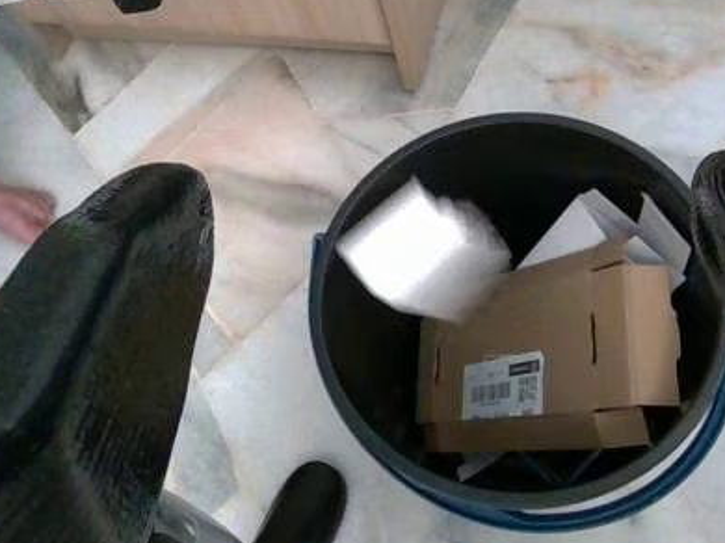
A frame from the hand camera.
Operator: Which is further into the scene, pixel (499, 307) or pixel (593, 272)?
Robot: pixel (499, 307)
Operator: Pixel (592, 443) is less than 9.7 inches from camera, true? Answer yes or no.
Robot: no
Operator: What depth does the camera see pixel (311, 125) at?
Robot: approx. 38.4 inches
